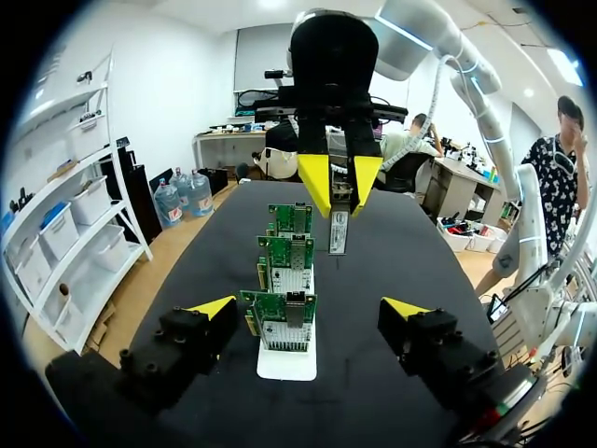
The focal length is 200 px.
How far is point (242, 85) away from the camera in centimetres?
242.9

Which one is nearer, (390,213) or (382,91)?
(390,213)

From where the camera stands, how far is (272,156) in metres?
1.79

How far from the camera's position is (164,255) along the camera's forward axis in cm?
134.2

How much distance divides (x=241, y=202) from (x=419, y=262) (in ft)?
1.75

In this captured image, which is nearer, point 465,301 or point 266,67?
point 465,301

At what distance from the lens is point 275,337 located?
7.37 inches

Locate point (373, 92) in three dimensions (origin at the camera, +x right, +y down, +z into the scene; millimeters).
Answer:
(977, -2006, 2287)

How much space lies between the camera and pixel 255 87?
8.010ft

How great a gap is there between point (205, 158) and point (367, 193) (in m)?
3.15

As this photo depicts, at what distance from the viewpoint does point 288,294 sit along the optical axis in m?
0.15

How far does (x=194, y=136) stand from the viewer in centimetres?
222.4

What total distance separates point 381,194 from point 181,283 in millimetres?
693

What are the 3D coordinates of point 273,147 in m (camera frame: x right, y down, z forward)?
(-0.339, -0.811, 1.826)

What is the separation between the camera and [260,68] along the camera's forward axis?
7.351 ft

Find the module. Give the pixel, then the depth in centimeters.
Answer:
(338, 232), 13.5 centimeters

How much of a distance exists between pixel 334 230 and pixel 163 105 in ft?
8.49

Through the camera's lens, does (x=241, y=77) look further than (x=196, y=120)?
Yes
